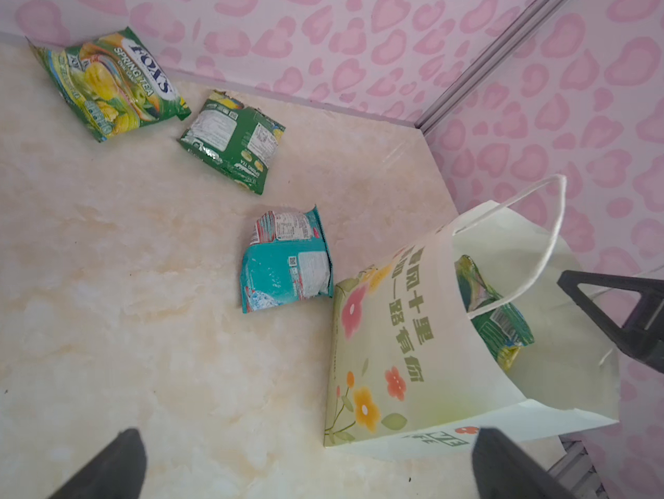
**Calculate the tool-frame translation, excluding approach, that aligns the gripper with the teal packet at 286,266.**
Left: 2.3 centimeters, then down: 14.2 centimeters.

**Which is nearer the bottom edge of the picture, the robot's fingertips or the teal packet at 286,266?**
The robot's fingertips.

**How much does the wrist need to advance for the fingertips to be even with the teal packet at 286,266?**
~34.7 centimeters.

